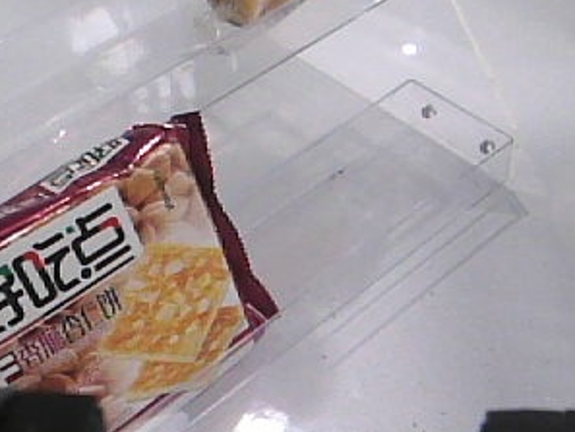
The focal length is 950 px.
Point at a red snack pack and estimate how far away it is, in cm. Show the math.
Pixel: (105, 283)
Edges: (26, 190), (154, 404)
Apparent size = √((154 - 26)² + (404 - 190)²) = 249 px
True size ≈ 11.0 cm
Distance from the camera = focal length · true size / apparent size = 950 · 11.0 / 249 = 42.0 cm
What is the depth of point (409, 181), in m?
0.549
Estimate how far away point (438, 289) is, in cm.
49.3
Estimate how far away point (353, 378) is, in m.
0.459
